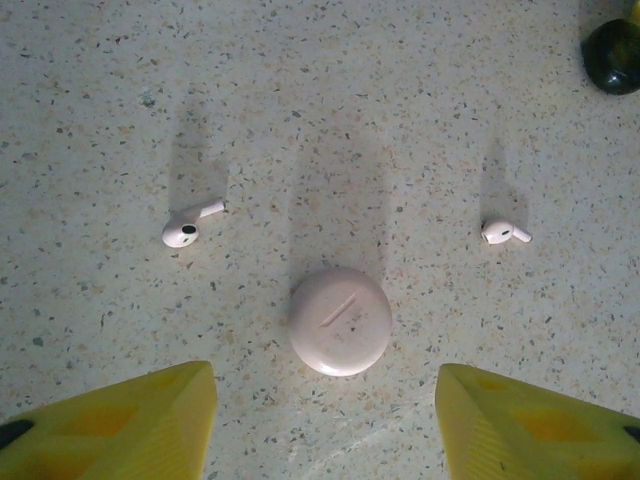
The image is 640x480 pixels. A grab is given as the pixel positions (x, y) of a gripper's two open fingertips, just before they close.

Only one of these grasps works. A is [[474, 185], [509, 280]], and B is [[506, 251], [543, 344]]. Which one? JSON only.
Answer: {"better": "A", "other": "misses"}

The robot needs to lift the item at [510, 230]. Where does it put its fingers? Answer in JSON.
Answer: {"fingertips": [[483, 202], [500, 262]]}

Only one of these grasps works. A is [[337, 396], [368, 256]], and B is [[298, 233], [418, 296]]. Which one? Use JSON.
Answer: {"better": "A", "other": "slips"}

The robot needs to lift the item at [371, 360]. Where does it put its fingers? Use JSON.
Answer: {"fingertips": [[323, 395], [346, 248]]}

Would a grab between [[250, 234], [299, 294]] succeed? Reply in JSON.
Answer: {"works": false, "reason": "misses"}

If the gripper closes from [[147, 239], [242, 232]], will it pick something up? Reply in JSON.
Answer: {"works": true}

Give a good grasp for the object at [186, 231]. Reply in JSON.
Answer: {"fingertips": [[147, 198], [221, 259]]}

